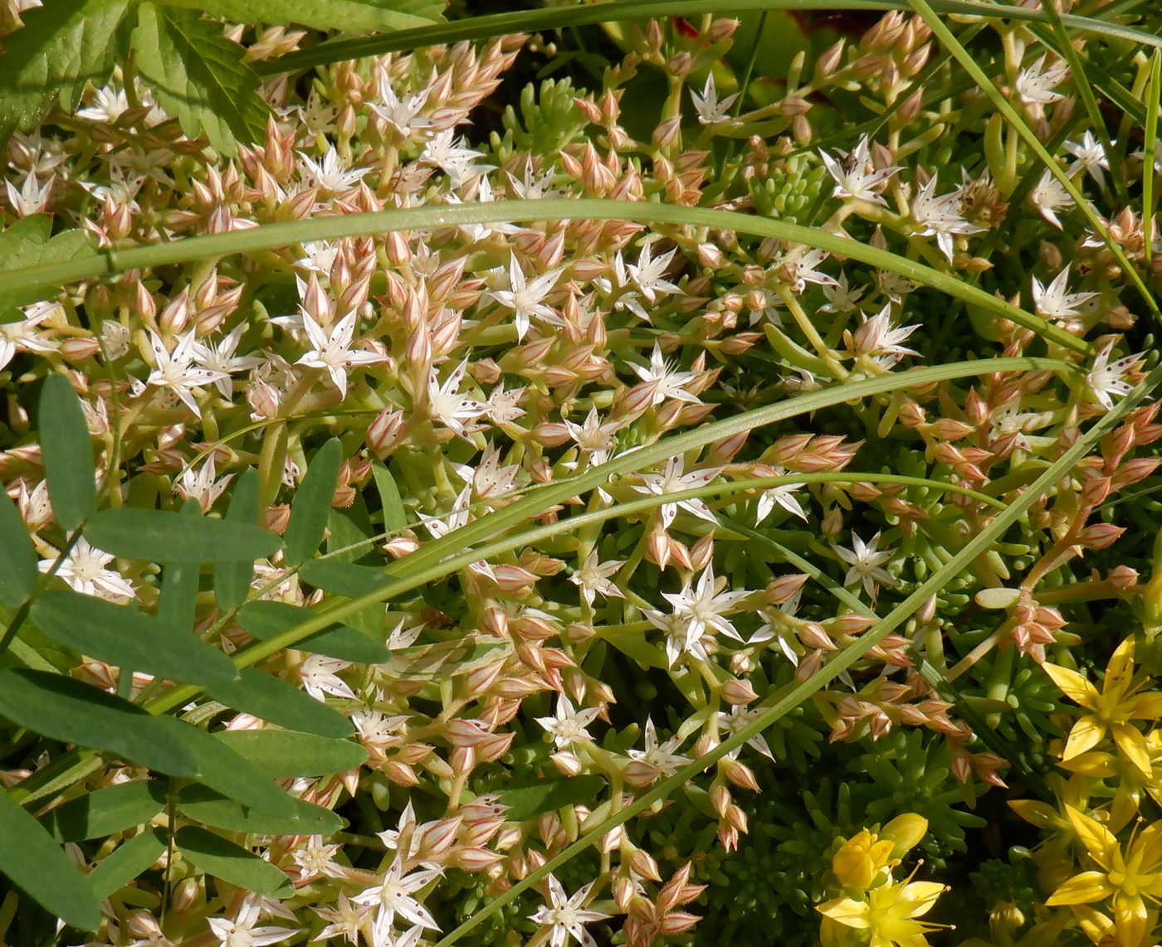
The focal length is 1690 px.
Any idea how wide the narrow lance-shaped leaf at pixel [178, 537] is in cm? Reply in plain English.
The physical width of the narrow lance-shaped leaf at pixel [178, 537] comes out to 0.5 cm.
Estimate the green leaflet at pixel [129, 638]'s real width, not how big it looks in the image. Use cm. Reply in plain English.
The width of the green leaflet at pixel [129, 638] is 0.6 cm.
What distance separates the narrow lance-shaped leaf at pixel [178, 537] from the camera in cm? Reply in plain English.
The picture puts the narrow lance-shaped leaf at pixel [178, 537] at a depth of 17.4 cm.
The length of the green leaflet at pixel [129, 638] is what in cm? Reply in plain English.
End to end, the green leaflet at pixel [129, 638] spans about 2.2 cm.
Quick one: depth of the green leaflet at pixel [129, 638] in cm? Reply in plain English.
Measured from the camera, the green leaflet at pixel [129, 638] is 17.5 cm away.
